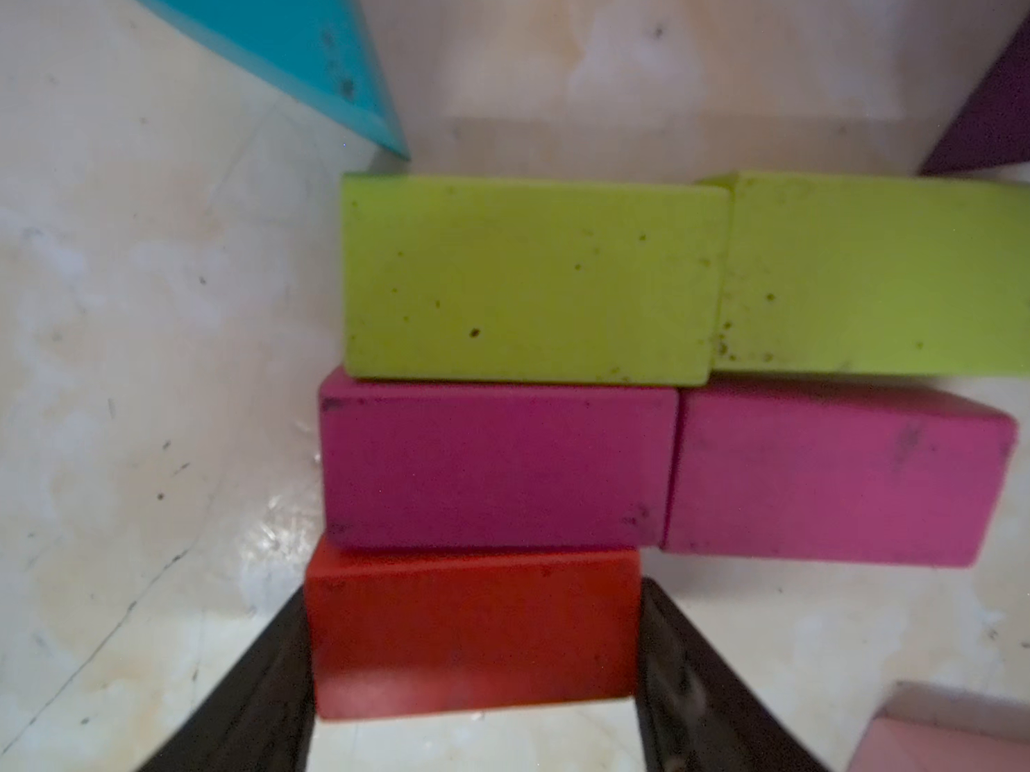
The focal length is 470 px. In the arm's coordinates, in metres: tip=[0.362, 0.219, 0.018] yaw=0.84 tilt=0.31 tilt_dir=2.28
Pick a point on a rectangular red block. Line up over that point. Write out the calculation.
Rectangular red block: pixel (432, 631)
Spot straight below the gripper: (467, 615)
Offset right in the picture: about -0.007 m
Offset up in the picture: about 0.005 m (measured parallel to the ground, though from here the point appears below the landing spot)
Picture right, in the arm's axes = (cos(yaw), sin(yaw)) = (cos(0.84), sin(0.84)) = (0.667, 0.745)
Picture up, in the arm's axes = (-sin(yaw), cos(yaw)) = (-0.745, 0.667)
Move = offset right * picture right + offset up * picture up = -0.007 * (0.667, 0.745) + 0.005 * (-0.745, 0.667) = (-0.008, -0.002) m
Goal = tip + move = (0.362, 0.219) + (-0.008, -0.002) = (0.354, 0.217) m
Distance to move = sqrt((-0.008)^2 + (-0.002)^2) = 0.008 m
Lined up before the move (within 0.02 m)? 0.008 < 0.02, so yes
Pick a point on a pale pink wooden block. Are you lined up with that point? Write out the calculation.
Pale pink wooden block: pixel (917, 741)
Spot straight below the gripper: (467, 615)
Offset right in the picture: about 0.104 m
Offset up in the picture: about -0.033 m
Picture right, in the arm's axes = (cos(yaw), sin(yaw)) = (cos(0.84), sin(0.84)) = (0.667, 0.745)
Picture up, in the arm's axes = (-sin(yaw), cos(yaw)) = (-0.745, 0.667)
Move = offset right * picture right + offset up * picture up = 0.104 * (0.667, 0.745) + (-0.033) * (-0.745, 0.667) = (0.094, 0.055) m
Goal = tip + move = (0.362, 0.219) + (0.094, 0.055) = (0.456, 0.274) m
Distance to move = sqrt(0.094^2 + 0.055^2) = 0.109 m
Lined up (within 0.02 m)? 0.109 >= 0.02, so no
